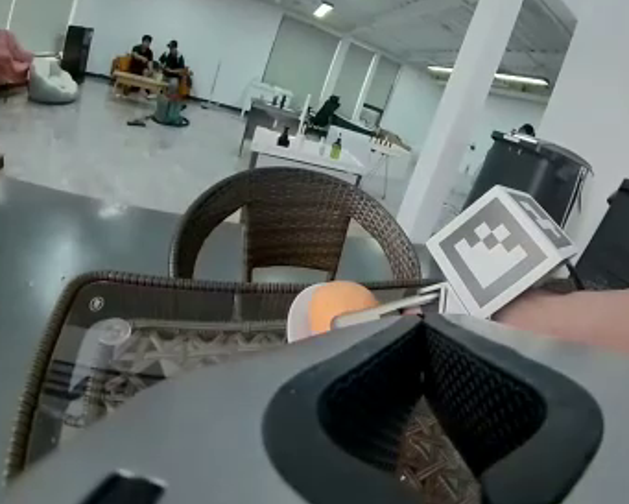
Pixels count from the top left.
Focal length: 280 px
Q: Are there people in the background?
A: Yes, two people are sitting at the far side of the room.
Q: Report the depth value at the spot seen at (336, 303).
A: The spot seen at (336, 303) sits about 27.8 cm away.
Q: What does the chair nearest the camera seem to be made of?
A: Woven wicker or rattan
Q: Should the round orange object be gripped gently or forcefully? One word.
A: Gently
